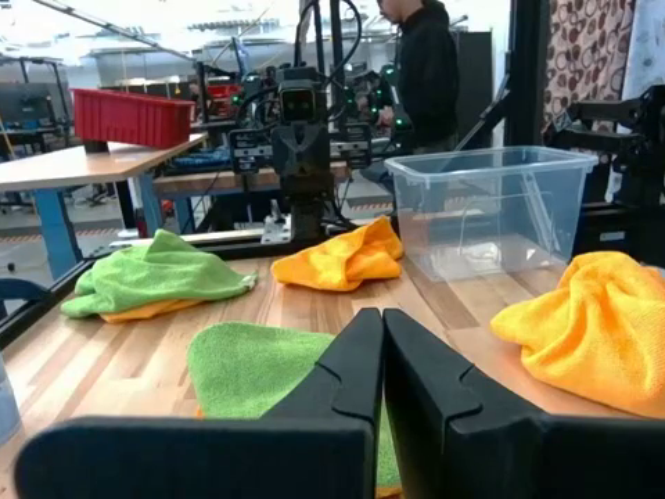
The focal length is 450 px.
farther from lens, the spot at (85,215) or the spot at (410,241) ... the spot at (85,215)
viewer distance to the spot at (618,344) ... 0.3 metres
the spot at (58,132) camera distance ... 4.7 metres
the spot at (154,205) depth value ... 2.0 metres
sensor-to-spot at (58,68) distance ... 4.4 metres
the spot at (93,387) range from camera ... 0.4 metres
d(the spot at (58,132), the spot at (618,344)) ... 5.5 metres
